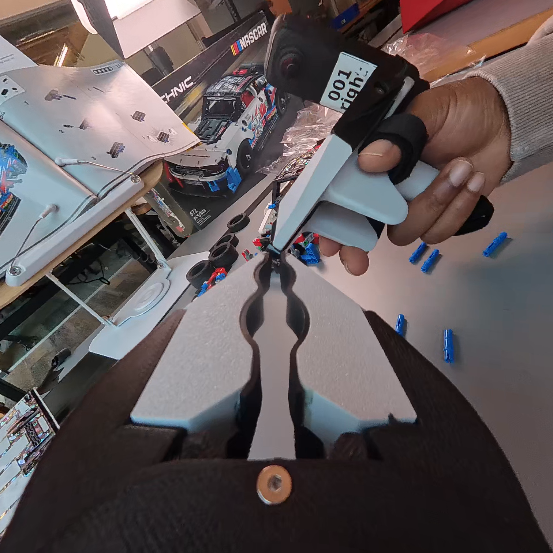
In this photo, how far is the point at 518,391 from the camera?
0.155 meters

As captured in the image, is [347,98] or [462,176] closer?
[462,176]

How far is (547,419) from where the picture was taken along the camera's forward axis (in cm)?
14.1

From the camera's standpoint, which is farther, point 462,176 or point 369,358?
point 462,176

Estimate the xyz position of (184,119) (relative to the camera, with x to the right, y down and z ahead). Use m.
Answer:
(-0.180, -0.308, 0.589)

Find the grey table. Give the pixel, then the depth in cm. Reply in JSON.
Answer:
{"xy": [552, 350], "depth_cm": 16.0}

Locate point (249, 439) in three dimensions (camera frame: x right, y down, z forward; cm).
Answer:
(-1.9, 12.0, 21.4)

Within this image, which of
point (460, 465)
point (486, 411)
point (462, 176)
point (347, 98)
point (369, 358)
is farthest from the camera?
point (347, 98)

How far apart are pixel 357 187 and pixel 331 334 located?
0.327 feet

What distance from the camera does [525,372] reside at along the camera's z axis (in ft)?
0.523

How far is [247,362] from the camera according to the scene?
7.7 cm

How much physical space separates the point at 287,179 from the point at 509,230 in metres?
0.259

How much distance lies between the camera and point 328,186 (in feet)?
0.494

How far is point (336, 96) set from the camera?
0.760 ft

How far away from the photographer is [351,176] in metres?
0.159

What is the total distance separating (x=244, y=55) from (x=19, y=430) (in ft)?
2.402

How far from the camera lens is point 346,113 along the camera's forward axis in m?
0.155

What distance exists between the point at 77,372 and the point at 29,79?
418mm
